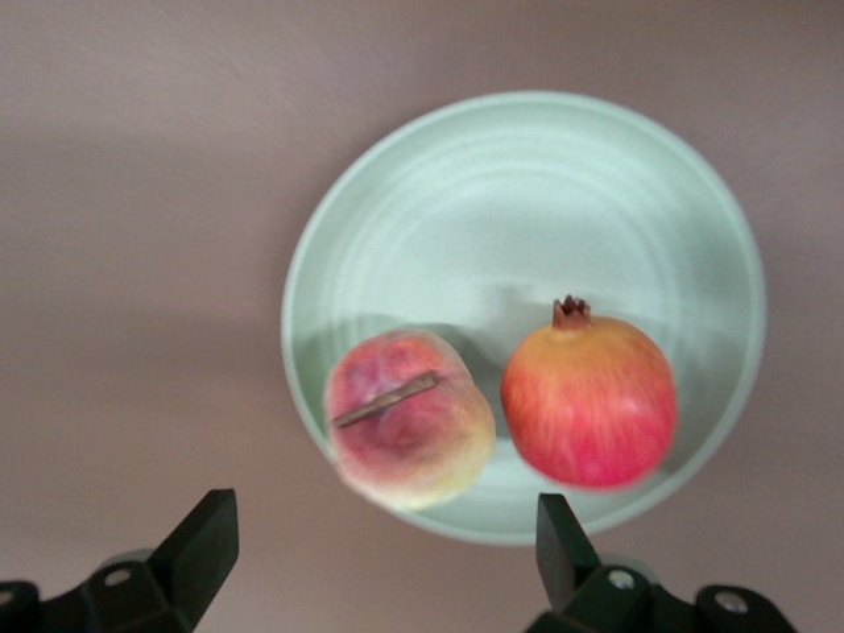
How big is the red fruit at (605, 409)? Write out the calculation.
Actual size ≈ 7.7 cm
Edge pixels: (509, 361), (671, 442)
Apparent size = √((671 - 509)² + (442 - 361)²) = 181 px
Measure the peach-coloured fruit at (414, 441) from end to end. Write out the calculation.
Actual size ≈ 7.9 cm
Edge pixels: (364, 340), (445, 502)
Apparent size = √((445 - 364)² + (502 - 340)²) = 181 px
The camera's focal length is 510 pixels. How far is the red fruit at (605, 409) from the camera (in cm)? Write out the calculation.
Depth = focal length · actual size / apparent size = 510 · 7.7 / 181 = 21.7 cm
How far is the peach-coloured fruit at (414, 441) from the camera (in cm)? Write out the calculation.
Depth = focal length · actual size / apparent size = 510 · 7.9 / 181 = 22.3 cm
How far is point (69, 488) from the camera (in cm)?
31.2
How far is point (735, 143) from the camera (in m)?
0.241
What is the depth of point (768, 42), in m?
0.228
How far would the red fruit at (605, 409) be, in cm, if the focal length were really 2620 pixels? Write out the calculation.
Depth = focal length · actual size / apparent size = 2620 · 7.7 / 181 = 111.5 cm
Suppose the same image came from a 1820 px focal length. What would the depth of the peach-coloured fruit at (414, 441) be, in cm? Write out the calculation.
Depth = focal length · actual size / apparent size = 1820 · 7.9 / 181 = 79.4 cm
